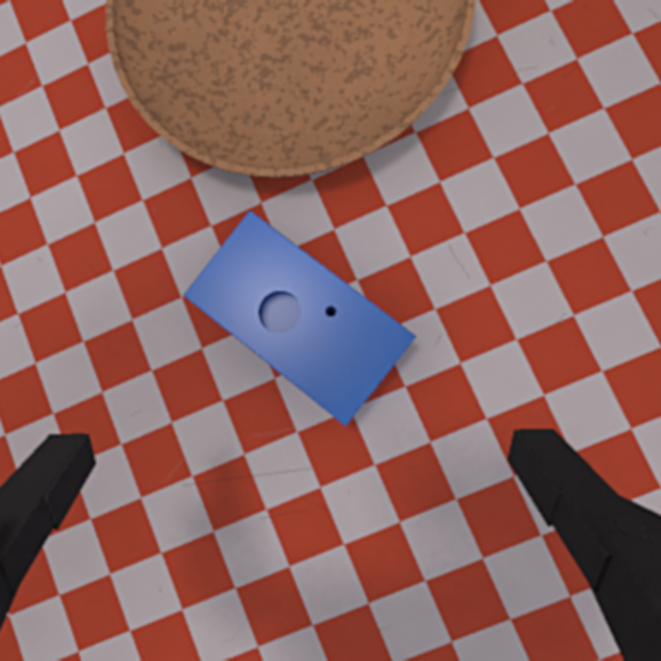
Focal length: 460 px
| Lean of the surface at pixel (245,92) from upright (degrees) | 90 |
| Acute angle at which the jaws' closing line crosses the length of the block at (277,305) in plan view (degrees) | 39 |
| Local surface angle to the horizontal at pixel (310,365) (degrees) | 0 |
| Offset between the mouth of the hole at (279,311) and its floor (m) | 0.008 |
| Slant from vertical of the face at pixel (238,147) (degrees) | 65 |
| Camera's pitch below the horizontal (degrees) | 85 |
